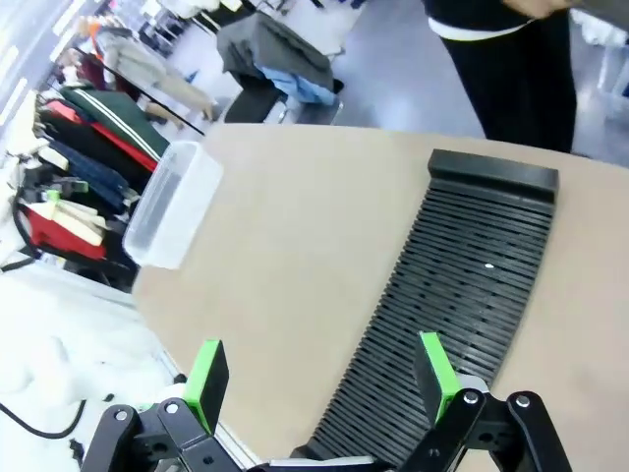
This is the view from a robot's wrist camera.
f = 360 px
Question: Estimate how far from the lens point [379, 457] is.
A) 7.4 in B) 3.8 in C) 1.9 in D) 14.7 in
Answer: D)

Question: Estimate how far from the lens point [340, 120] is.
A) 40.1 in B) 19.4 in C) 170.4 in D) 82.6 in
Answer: D)

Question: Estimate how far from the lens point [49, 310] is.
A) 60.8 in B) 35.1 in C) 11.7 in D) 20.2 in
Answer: A)

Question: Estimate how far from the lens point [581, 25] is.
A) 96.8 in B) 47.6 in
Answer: B)

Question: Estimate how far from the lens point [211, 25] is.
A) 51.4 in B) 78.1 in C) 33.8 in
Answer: B)

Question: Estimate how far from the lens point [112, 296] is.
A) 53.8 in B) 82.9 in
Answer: B)

